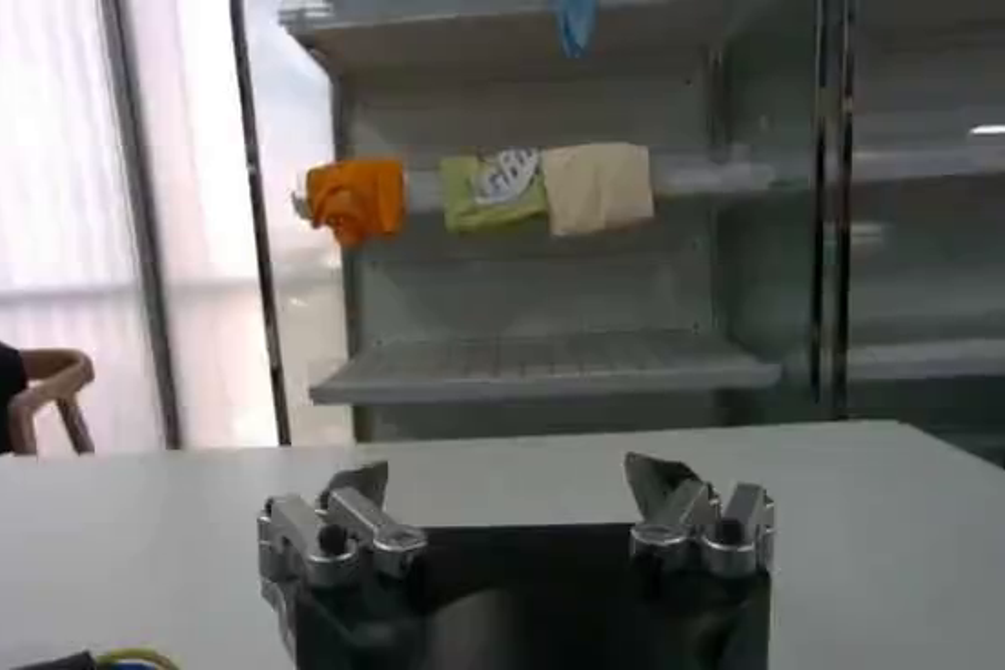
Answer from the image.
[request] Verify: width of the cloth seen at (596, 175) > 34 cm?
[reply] no
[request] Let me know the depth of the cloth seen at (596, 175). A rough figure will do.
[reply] 1.10 m
